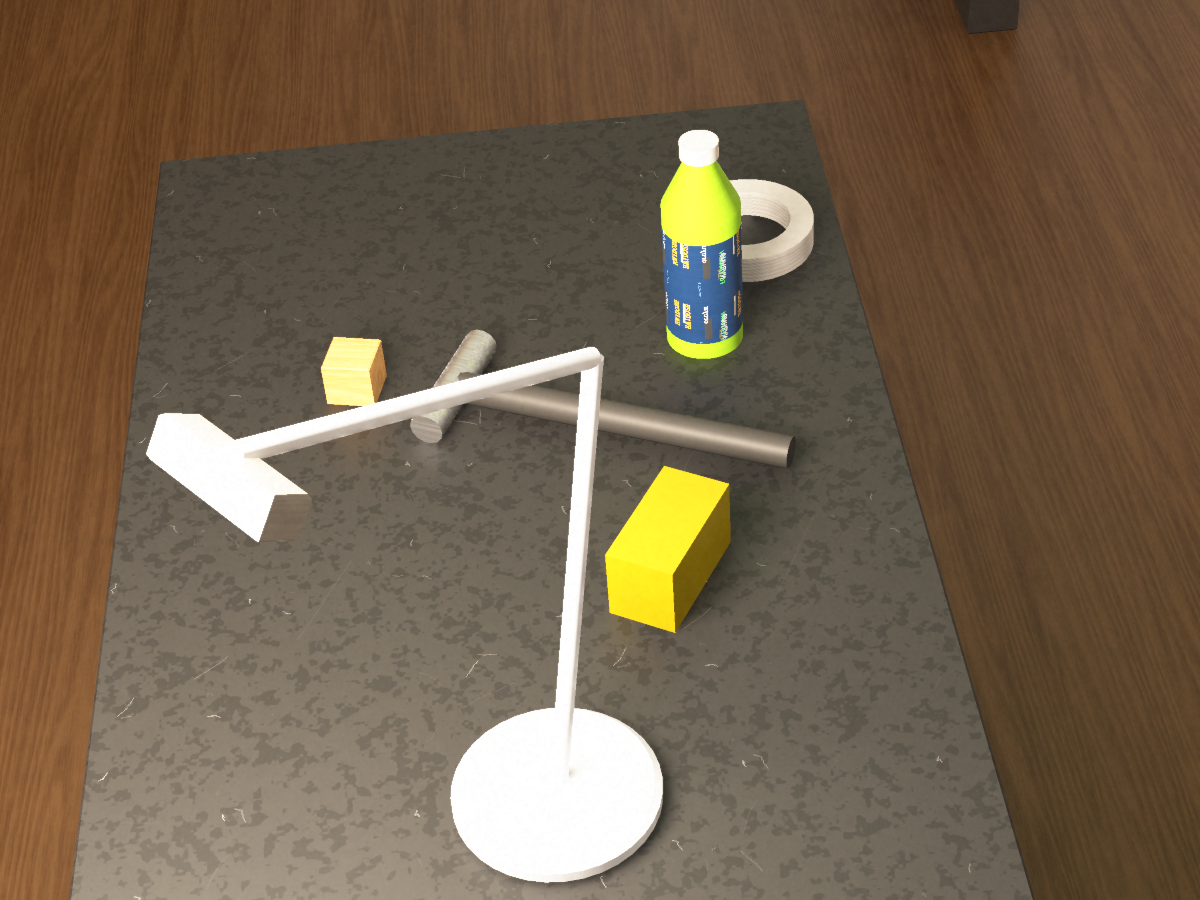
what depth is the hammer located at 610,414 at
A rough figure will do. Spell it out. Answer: One hundred sixty-three centimetres
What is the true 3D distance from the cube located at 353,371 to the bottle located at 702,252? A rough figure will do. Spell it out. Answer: Twenty-nine centimetres
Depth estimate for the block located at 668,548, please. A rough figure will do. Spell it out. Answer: One hundred forty-seven centimetres
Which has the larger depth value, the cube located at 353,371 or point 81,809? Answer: The cube located at 353,371
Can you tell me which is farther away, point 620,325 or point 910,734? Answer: Point 620,325
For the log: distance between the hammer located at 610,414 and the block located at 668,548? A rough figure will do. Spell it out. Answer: Nineteen centimetres
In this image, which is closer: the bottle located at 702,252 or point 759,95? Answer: The bottle located at 702,252
